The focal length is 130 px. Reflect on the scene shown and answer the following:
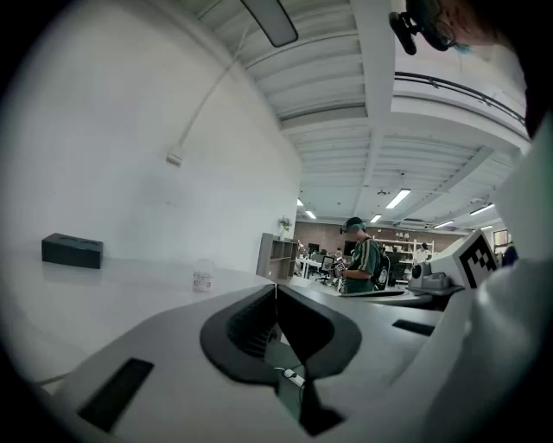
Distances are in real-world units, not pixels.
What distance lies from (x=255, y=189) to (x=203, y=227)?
0.648 metres

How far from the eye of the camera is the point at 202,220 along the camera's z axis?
78.1cm

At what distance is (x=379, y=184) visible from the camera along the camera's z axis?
8.605ft

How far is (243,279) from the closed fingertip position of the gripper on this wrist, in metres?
0.631

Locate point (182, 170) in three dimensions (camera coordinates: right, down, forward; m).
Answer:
(-0.534, -0.293, 0.629)

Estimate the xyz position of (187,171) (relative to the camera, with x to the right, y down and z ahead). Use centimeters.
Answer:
(-51.7, -29.6, 65.7)

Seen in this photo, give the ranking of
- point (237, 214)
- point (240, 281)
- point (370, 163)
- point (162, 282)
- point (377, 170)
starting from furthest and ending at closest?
1. point (377, 170)
2. point (370, 163)
3. point (237, 214)
4. point (240, 281)
5. point (162, 282)

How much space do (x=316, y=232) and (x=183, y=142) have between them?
16.855 feet

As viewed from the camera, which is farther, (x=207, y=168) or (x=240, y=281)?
(x=207, y=168)

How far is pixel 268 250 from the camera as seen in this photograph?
52.52 inches

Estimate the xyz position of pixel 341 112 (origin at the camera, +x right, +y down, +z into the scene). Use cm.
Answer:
(80.2, -133.8, 121.0)

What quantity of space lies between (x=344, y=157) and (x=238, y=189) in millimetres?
2152

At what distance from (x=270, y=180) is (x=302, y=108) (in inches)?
41.94

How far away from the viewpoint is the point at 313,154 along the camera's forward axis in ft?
7.442

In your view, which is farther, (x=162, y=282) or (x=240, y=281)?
(x=240, y=281)

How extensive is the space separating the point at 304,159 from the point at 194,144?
2.245 metres

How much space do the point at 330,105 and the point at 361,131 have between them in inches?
25.44

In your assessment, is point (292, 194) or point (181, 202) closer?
point (181, 202)

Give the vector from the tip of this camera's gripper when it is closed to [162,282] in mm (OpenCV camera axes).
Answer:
(-424, 169, 252)

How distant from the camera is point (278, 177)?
166.8 cm

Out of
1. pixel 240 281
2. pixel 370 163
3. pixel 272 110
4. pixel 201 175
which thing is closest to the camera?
pixel 240 281

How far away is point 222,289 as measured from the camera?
18.48 inches

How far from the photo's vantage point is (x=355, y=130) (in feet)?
4.887

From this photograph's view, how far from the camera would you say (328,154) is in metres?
2.171

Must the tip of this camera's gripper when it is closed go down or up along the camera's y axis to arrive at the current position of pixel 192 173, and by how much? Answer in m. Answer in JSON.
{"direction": "up", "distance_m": 0.346}

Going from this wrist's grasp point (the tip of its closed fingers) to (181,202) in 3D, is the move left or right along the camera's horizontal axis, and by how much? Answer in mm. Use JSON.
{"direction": "left", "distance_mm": 547}

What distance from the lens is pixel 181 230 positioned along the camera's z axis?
65.5 cm
